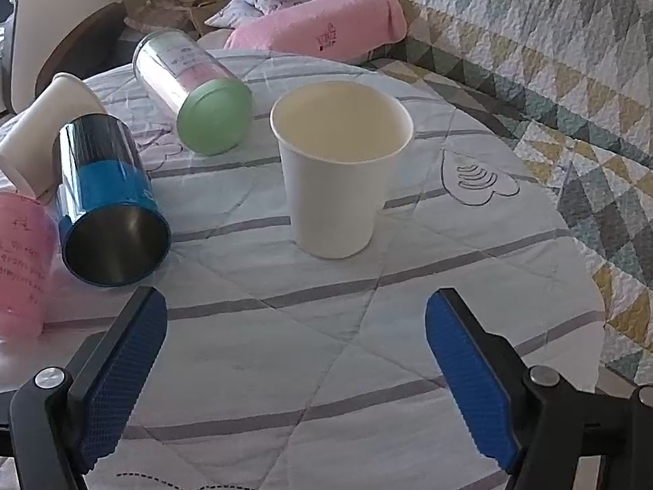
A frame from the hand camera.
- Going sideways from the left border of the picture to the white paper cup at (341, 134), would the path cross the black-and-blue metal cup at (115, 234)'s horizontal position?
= yes
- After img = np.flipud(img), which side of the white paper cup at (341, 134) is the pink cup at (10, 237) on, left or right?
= left
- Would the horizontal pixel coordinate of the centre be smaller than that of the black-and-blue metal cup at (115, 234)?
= no
